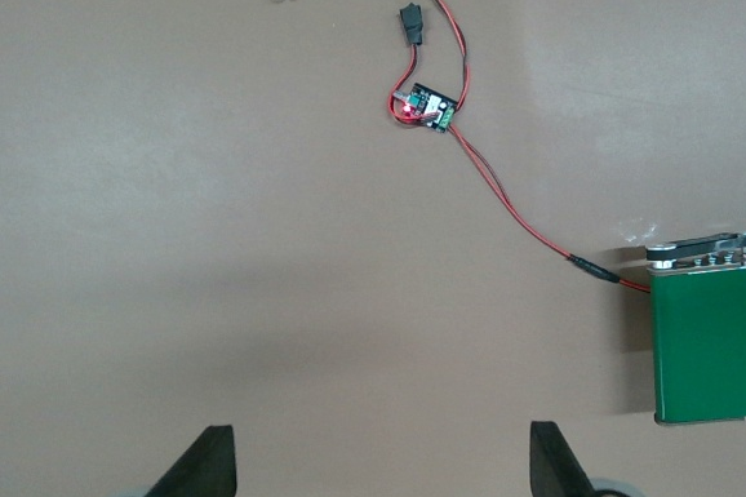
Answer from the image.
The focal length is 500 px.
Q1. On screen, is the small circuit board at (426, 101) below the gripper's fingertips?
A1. no

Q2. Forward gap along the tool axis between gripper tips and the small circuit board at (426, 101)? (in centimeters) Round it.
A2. 37 cm

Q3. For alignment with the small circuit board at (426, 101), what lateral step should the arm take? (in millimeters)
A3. right 19 mm

